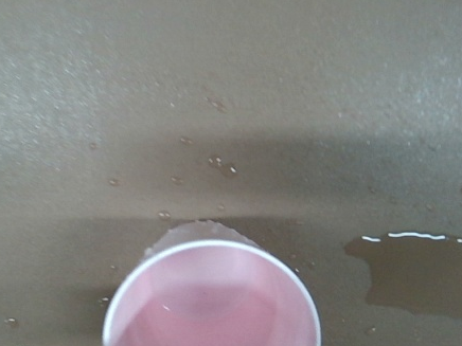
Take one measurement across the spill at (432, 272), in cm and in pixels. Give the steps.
True span ≈ 4.6 cm
Edges: (428, 313), (436, 235)
Span in pixels = √((436 - 428)² + (313 - 235)²) = 78 px
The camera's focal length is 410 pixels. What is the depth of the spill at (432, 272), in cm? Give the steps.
Distance = focal length · true span / span in pixels = 410 · 4.6 / 78 = 24.2 cm
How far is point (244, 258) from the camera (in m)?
0.222
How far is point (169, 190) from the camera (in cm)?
21.8
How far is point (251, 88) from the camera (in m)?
0.207
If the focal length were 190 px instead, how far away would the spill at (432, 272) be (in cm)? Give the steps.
Distance = focal length · true span / span in pixels = 190 · 4.6 / 78 = 11.2 cm
